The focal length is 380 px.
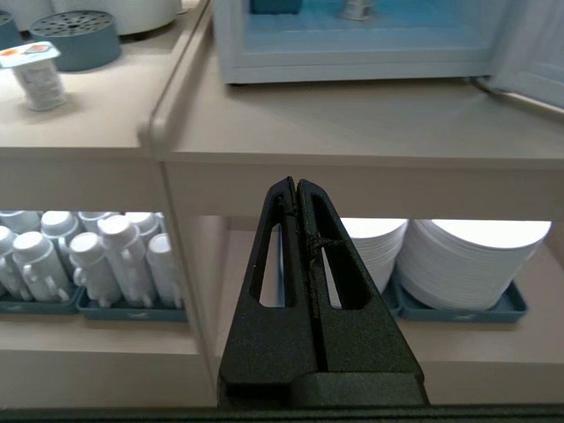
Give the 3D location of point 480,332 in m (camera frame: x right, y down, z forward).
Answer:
(0.421, 0.256, 0.835)

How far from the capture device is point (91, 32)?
533 millimetres

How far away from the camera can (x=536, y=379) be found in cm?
84.8

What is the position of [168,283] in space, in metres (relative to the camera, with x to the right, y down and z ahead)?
(-0.230, 0.145, 0.771)

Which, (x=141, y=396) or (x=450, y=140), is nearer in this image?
(x=450, y=140)

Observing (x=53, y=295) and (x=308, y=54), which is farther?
(x=53, y=295)

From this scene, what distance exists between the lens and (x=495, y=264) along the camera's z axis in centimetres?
72.6

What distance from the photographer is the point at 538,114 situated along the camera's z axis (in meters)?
0.489

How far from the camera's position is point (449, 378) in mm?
842

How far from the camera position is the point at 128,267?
28.66 inches

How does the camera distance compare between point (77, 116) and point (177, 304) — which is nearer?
point (77, 116)

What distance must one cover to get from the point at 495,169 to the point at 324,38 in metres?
0.268

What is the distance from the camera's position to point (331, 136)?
1.448 feet

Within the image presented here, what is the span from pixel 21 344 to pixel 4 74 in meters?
0.545

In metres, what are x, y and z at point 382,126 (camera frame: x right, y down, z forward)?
(0.117, -0.099, 0.457)

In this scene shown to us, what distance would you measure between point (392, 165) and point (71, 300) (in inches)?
28.46

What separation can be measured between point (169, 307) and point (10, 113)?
1.599 feet

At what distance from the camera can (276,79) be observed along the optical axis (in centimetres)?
50.3

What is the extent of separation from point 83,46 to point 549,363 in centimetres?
102.2

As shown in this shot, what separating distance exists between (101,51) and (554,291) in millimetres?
1048

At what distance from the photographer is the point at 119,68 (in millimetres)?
557
